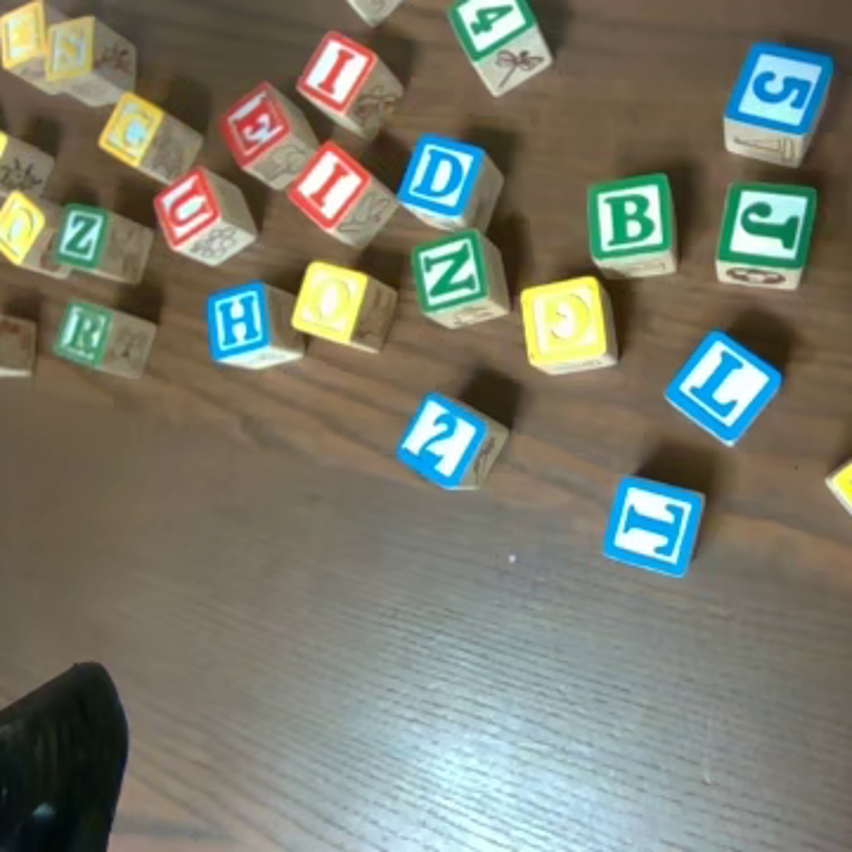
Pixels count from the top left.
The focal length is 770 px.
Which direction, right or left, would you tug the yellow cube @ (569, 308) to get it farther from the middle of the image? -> Right
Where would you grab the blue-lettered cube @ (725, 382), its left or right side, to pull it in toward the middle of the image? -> Left
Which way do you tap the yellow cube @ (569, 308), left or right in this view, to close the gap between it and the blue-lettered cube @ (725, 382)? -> Right
